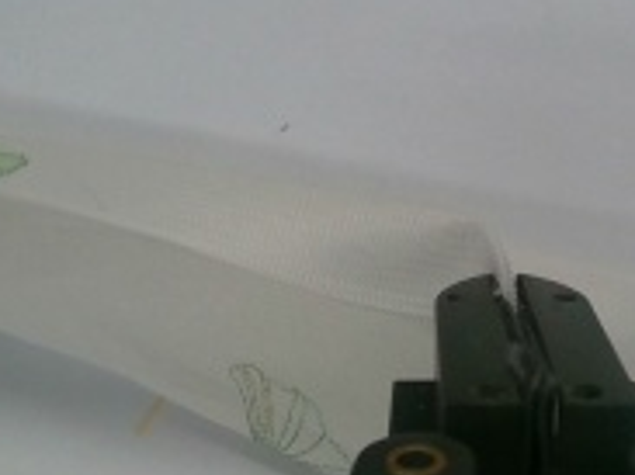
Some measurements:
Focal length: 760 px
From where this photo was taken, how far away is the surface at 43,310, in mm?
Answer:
approx. 221 mm
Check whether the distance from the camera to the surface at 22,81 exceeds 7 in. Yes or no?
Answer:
yes
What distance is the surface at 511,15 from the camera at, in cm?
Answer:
approx. 21.3 cm
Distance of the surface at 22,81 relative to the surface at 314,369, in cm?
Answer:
approx. 17.5 cm
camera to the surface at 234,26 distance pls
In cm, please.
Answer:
approx. 26.1 cm
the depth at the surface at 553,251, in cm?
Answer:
approx. 16.5 cm
